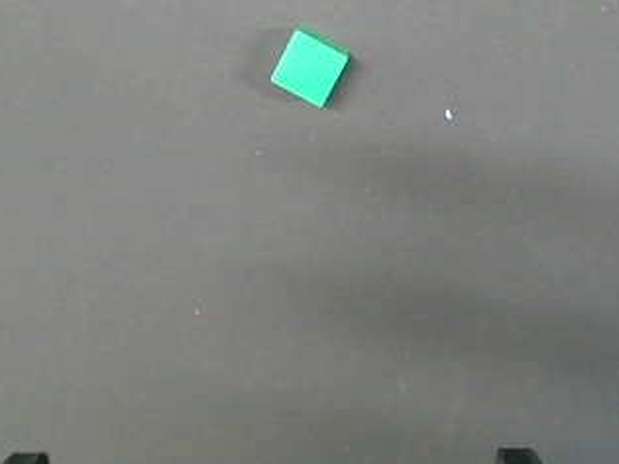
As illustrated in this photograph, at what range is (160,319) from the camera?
0.558m

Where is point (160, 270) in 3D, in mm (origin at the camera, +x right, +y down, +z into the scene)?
(-106, 27, 546)

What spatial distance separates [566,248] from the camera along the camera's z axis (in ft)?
1.704

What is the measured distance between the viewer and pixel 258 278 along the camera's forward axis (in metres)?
0.542

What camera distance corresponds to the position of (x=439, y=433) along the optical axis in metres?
0.574

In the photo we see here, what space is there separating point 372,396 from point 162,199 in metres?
0.210

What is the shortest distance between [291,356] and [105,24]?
26.4 centimetres

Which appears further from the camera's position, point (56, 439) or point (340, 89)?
point (56, 439)

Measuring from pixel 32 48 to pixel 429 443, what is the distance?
1.307 feet

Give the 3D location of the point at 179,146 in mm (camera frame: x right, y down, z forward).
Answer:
(-87, -58, 515)

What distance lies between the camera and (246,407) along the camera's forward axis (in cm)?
57.8

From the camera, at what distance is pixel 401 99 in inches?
19.46

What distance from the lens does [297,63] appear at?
465mm

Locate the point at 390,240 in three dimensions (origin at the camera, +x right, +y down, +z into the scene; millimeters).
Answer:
(56, 6, 527)

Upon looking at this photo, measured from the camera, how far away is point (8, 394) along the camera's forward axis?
1.928 feet

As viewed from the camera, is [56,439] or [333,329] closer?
[333,329]

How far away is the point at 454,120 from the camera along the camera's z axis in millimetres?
496

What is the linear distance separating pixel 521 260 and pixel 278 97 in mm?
201

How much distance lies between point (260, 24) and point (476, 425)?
329mm

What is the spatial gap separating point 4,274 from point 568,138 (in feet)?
1.330

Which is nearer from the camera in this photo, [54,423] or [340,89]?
[340,89]

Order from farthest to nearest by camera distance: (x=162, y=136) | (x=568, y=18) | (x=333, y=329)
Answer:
(x=333, y=329) → (x=162, y=136) → (x=568, y=18)

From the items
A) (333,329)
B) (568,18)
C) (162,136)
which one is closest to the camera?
(568,18)
